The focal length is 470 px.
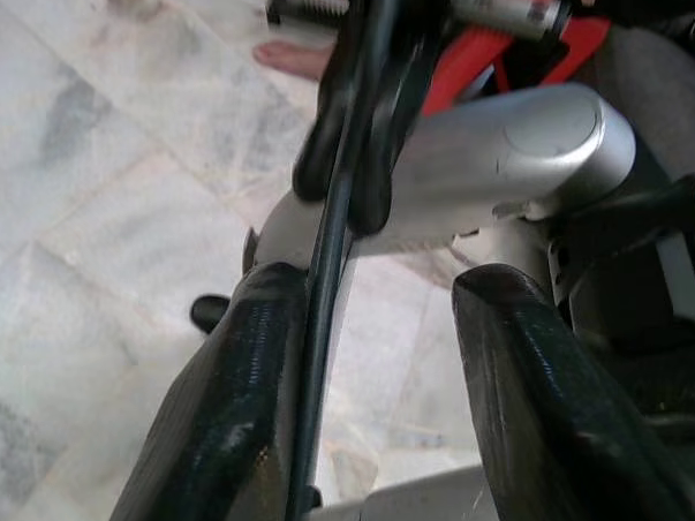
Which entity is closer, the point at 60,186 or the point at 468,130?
the point at 468,130

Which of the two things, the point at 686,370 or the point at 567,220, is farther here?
the point at 567,220

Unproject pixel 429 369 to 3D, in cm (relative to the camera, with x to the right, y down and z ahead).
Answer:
(16.5, 22.0, 94.3)

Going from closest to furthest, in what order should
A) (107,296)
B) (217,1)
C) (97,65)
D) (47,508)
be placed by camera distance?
(47,508)
(107,296)
(97,65)
(217,1)

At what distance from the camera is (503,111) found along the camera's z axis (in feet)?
0.930

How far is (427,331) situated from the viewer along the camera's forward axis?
97.0 centimetres

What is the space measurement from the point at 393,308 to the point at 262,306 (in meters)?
0.890

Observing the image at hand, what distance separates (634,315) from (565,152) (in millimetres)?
97

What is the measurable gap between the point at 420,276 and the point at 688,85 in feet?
2.206

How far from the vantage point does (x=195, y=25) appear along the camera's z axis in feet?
3.299

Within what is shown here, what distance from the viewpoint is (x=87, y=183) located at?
0.783 meters

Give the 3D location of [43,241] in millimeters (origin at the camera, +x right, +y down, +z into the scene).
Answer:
(-476, -30, 722)

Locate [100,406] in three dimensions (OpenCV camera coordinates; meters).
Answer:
(-0.359, 0.212, 0.676)

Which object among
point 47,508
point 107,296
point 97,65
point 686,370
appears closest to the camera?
point 686,370

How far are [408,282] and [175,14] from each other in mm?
768

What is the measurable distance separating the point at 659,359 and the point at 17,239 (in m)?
0.821

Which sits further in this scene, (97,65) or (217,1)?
(217,1)

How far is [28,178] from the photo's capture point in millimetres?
748

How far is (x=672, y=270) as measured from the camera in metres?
0.216

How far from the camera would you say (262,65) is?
3.436 feet

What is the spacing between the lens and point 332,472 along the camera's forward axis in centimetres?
78.3

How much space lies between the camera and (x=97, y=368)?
27.20 inches
